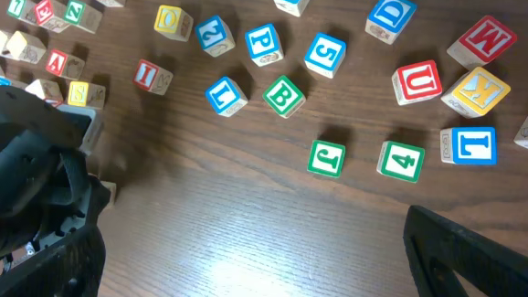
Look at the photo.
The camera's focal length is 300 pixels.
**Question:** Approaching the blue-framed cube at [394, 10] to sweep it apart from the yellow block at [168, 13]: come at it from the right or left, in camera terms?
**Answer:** left

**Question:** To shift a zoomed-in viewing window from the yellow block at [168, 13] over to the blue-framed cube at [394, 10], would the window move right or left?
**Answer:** right

